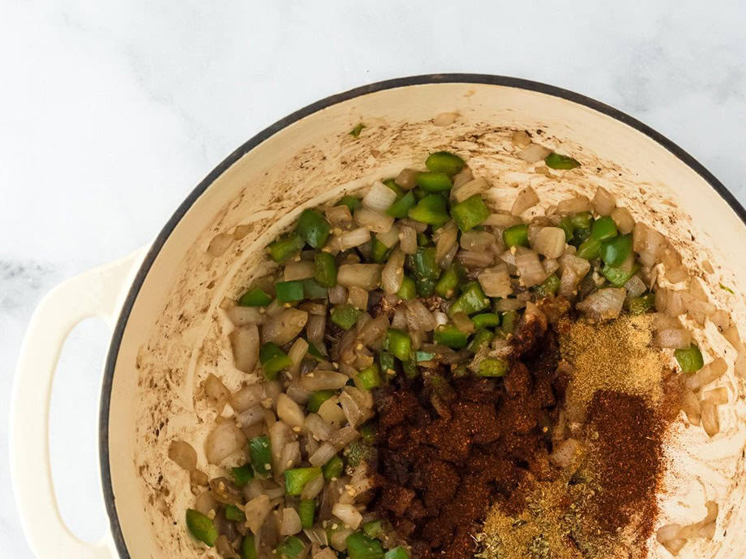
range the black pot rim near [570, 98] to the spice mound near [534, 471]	16.2cm
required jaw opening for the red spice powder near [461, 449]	6.8cm
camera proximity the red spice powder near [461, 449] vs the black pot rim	the black pot rim
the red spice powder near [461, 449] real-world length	10.3cm
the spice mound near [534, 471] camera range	56.8cm
